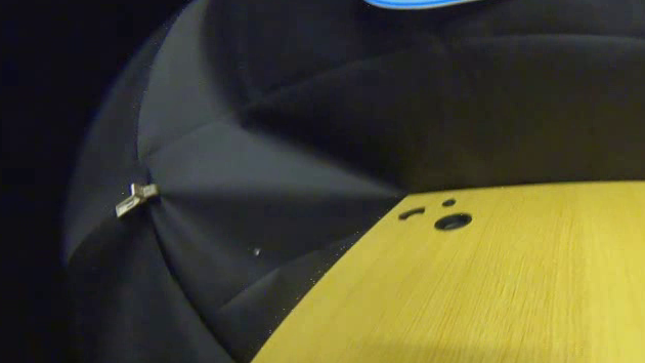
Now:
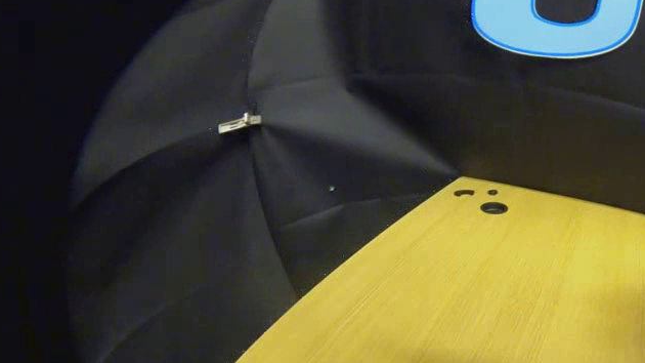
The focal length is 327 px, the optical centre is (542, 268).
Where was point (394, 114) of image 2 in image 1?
[300, 137]
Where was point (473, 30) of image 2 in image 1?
[364, 0]
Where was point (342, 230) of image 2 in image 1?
[285, 297]
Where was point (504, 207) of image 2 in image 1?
[467, 217]
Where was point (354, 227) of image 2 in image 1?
[299, 290]
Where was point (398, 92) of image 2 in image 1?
[297, 108]
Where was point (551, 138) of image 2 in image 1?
[504, 108]
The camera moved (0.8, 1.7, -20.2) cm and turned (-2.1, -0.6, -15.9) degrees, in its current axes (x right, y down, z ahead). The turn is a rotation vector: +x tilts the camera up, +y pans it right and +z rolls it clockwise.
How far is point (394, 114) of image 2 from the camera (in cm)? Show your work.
Same point in image 1: (300, 137)
Lens distortion: too large to triangulate
Depth by eye ≈ 59.4 cm
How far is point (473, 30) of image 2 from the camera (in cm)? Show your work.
Same point in image 1: (364, 0)
Lens distortion: too large to triangulate
Depth by eye ≈ 43.8 cm
